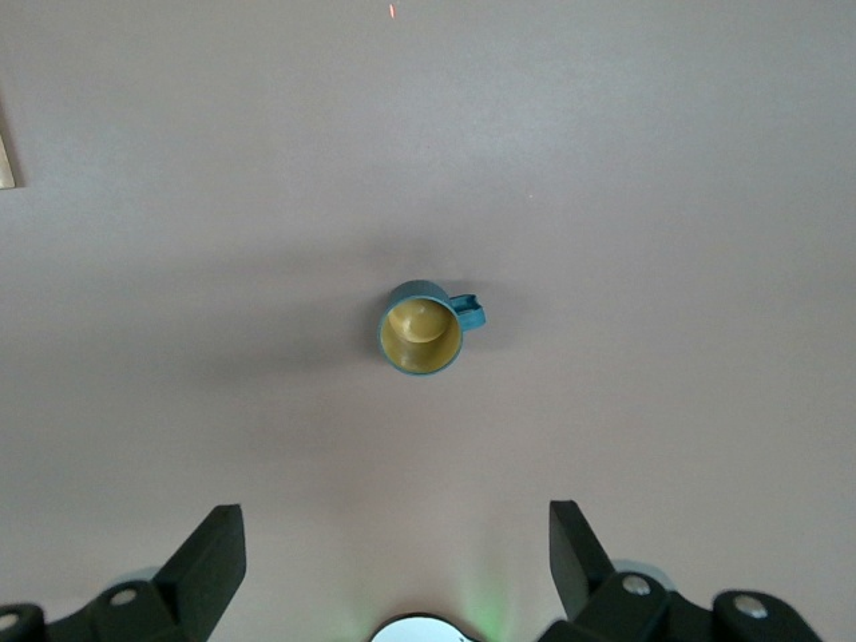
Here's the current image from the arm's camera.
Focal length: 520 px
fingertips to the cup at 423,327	41.9 cm
